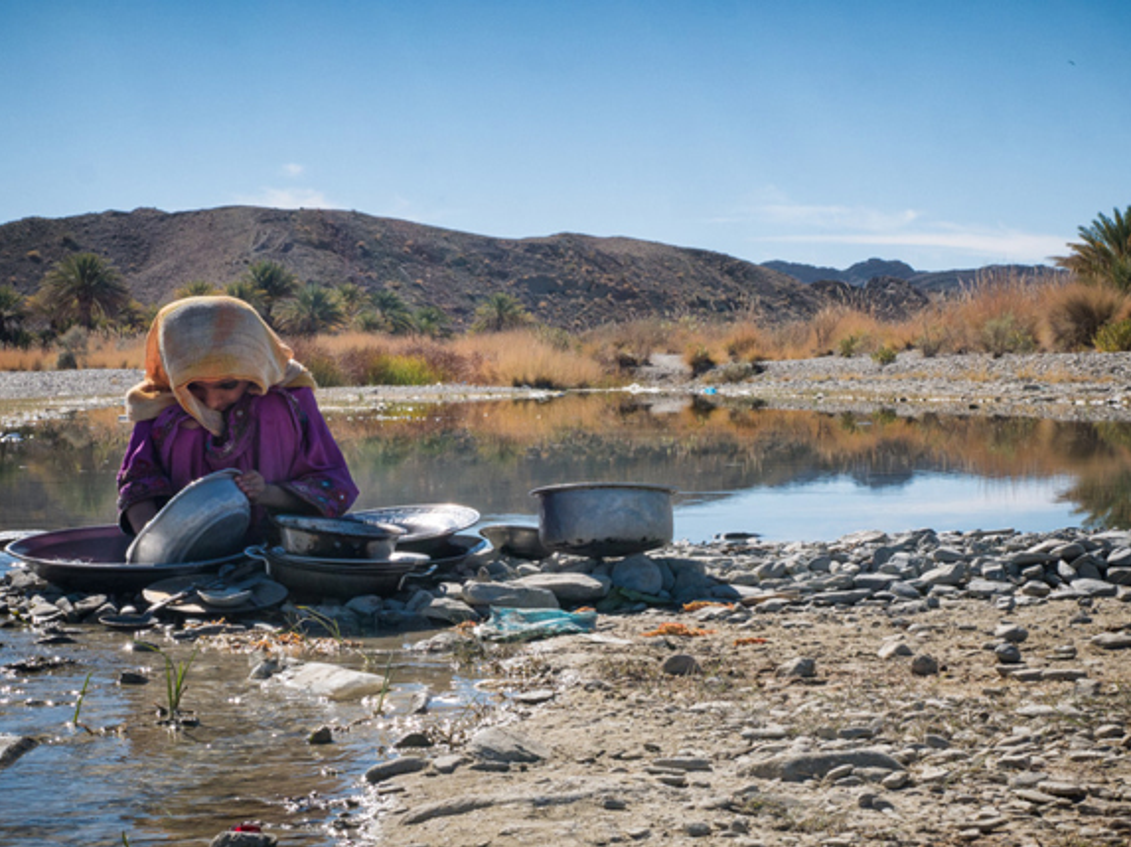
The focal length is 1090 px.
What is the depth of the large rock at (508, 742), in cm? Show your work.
Edges: (467, 743), (549, 751)
Actual span ≈ 23.5 cm
Span in the image = √((549 - 467)² + (751 - 743)²) = 82 px
Distance = focal length · actual span / span in the image = 1090 · 23.5 / 82 = 312.4 cm
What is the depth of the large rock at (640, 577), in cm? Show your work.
Edges: (610, 574), (662, 574)
Actual span ≈ 26.3 cm
Span in the image = 662 - 610 = 52 px
Distance = focal length · actual span / span in the image = 1090 · 26.3 / 52 = 551.3 cm
